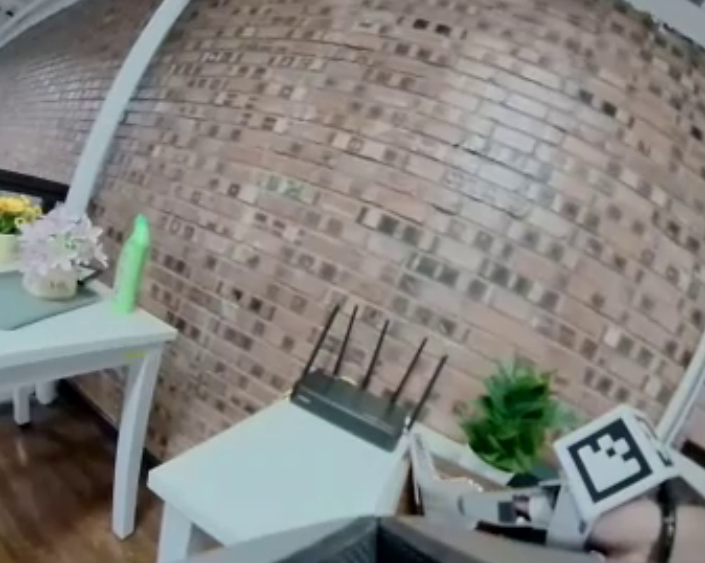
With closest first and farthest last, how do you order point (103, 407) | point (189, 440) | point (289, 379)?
point (289, 379)
point (189, 440)
point (103, 407)

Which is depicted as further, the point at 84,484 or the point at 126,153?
the point at 126,153

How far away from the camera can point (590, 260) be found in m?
0.713

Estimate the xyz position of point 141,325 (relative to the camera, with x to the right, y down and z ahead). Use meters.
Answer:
(-0.486, 0.080, 0.650)

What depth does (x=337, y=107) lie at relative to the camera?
0.933 metres

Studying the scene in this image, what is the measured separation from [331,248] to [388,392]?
0.426 meters

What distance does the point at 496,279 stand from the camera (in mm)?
771

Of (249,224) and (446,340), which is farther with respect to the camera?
(249,224)

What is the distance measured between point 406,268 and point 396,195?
0.657ft

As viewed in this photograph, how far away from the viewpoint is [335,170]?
2.989 feet

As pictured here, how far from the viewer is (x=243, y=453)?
38.6cm

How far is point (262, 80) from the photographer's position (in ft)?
3.333

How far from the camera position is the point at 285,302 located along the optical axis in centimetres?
90.6

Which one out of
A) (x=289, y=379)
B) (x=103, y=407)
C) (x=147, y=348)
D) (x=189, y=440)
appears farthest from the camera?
(x=103, y=407)

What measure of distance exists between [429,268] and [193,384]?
84.1cm

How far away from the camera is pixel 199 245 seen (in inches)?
39.61

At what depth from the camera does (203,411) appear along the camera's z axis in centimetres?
94.6

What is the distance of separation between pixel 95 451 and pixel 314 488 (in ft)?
4.074

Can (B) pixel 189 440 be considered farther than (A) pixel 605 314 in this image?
Yes

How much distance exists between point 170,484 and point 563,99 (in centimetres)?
119.8

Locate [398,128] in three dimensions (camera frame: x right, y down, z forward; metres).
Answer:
(0.124, -0.430, 0.879)

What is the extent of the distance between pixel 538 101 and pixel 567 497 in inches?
38.56

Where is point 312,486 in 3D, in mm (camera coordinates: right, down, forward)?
(-58, 282, 374)
